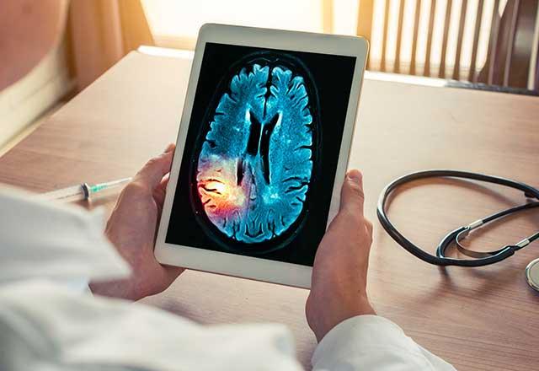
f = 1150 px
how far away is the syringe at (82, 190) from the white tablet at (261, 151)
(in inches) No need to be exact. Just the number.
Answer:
9
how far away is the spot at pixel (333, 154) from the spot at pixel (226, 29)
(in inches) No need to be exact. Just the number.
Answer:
7
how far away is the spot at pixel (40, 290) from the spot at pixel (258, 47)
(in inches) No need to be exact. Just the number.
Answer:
20
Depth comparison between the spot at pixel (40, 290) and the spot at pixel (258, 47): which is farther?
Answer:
spot at pixel (258, 47)
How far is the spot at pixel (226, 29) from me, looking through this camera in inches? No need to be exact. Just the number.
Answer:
46
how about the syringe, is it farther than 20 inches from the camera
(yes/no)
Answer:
Yes.
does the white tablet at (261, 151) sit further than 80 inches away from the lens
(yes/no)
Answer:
No.
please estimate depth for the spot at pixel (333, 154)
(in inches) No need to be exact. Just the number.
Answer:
44
